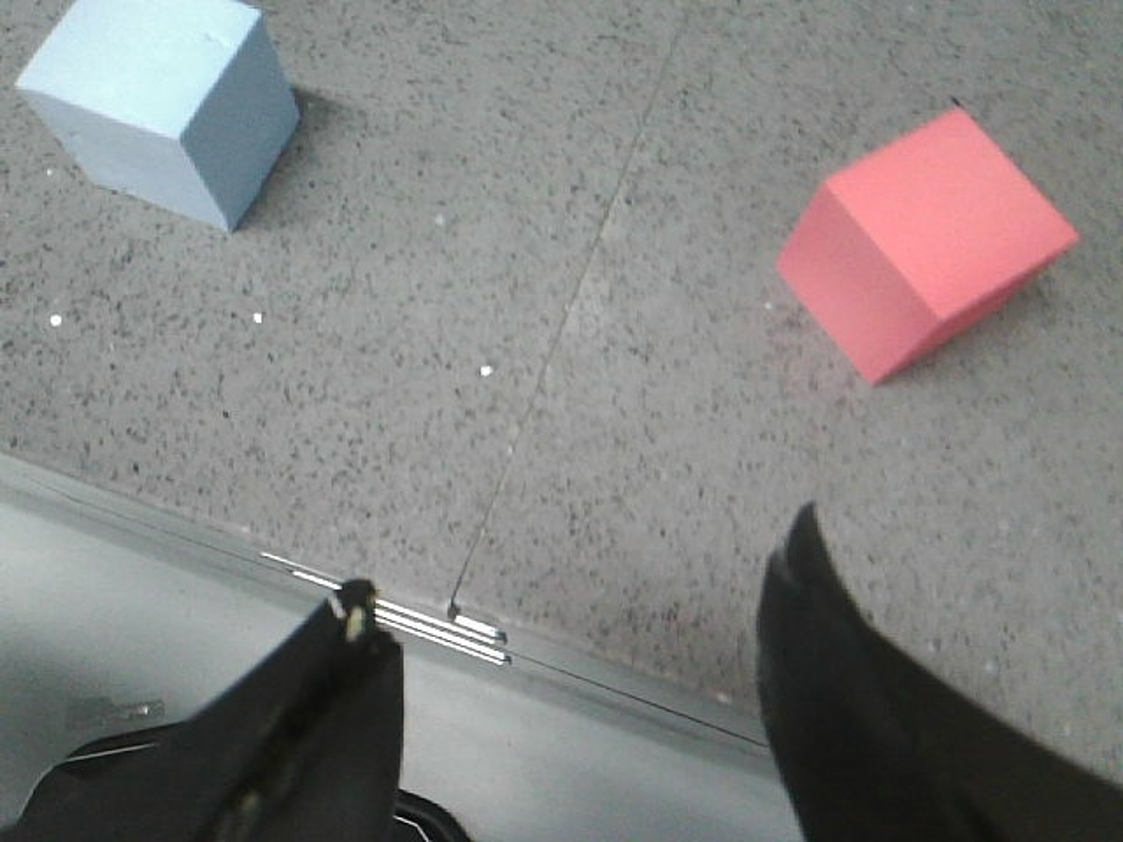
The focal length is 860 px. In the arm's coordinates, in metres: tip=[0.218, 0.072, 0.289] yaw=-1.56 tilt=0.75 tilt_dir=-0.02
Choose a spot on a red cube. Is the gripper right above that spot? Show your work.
Red cube: at (922, 235)
Spot straight below the gripper: (559, 747)
Offset right in the picture ≈ 0.119 m
Offset up in the picture ≈ 0.140 m
Picture right, in the arm's axes = (cos(yaw), sin(yaw)) = (cos(-1.56), sin(-1.56)) = (0.011, -1.000)
Picture up, in the arm's axes = (-sin(yaw), cos(yaw)) = (1.000, 0.011)
Move = offset right × picture right + offset up × picture up = 0.119 × (0.011, -1.000) + 0.140 × (1.000, 0.011) = (0.141, -0.117) m
Goal = tip + move = (0.218, 0.072) + (0.141, -0.117) = (0.359, -0.045) m
Length of the move = √(0.141² + (-0.117)²) = 0.183 m
Lined up (within 0.02 m)? 0.183 ≥ 0.02, so no
